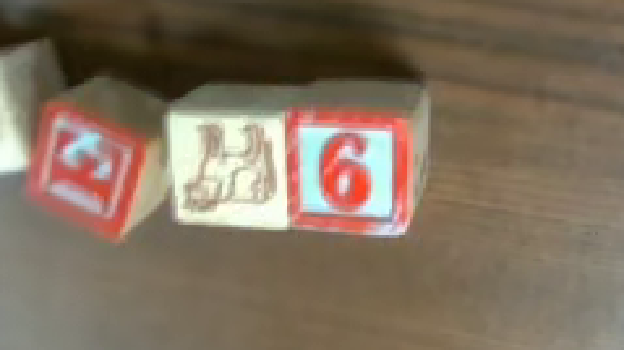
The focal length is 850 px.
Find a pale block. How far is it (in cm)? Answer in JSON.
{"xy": [228, 116], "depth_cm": 20.2}
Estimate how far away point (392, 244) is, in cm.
23.4
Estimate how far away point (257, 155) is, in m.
0.202
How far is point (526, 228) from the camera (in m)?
0.220
